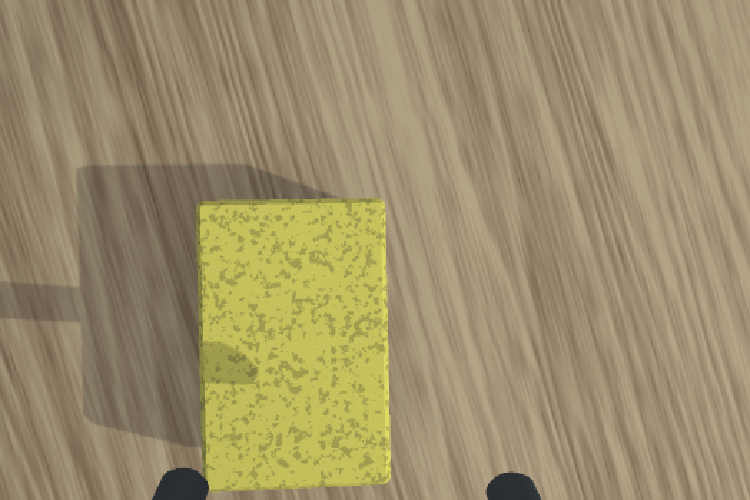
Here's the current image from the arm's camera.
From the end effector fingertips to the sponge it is 50 mm.
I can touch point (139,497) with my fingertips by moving 85 mm to the left, 61 mm down and 40 mm forward.
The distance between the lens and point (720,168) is 182 mm.
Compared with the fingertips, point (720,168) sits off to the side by 160 mm to the right.
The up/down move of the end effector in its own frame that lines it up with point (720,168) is 60 mm up.
